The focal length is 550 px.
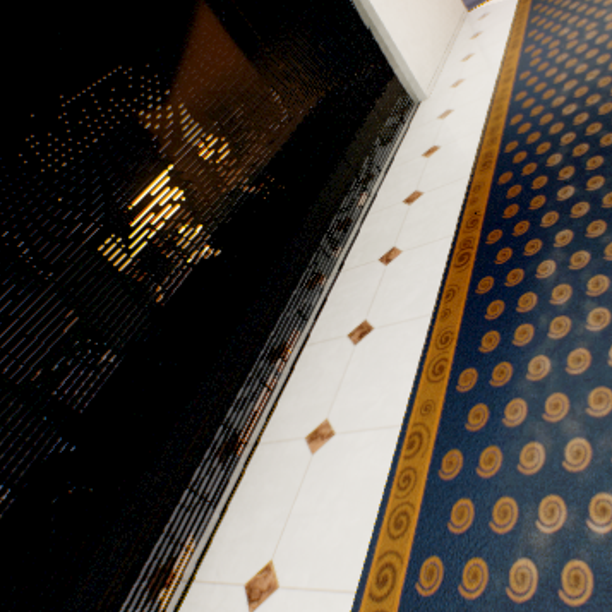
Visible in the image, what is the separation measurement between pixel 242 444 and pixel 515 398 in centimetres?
176

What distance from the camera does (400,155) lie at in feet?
17.4

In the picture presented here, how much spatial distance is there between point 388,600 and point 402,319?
159cm

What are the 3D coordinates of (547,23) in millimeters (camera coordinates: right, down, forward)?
(2627, -3070, 5371)

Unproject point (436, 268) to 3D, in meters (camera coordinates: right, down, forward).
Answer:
(0.86, -0.25, 3.46)

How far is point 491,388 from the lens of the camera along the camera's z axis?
2459 millimetres

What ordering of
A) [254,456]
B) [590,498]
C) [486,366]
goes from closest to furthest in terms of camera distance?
[590,498] → [486,366] → [254,456]

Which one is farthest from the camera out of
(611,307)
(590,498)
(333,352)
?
(333,352)

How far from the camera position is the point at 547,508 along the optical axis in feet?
6.27

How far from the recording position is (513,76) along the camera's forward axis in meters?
4.91

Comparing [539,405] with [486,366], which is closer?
[539,405]

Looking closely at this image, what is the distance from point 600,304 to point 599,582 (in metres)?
1.20

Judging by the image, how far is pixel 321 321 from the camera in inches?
155

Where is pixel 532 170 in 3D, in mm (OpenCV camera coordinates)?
(1570, -934, 3516)

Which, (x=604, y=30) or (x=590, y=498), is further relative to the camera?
(x=604, y=30)

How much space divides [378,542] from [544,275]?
153 cm

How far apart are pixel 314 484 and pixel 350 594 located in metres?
0.63

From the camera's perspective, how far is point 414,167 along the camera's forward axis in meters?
4.86

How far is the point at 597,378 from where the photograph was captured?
211 cm

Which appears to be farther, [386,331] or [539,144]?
[539,144]

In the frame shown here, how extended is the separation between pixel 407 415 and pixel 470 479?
0.54 m

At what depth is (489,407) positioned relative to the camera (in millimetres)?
2393

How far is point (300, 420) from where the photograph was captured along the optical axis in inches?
129
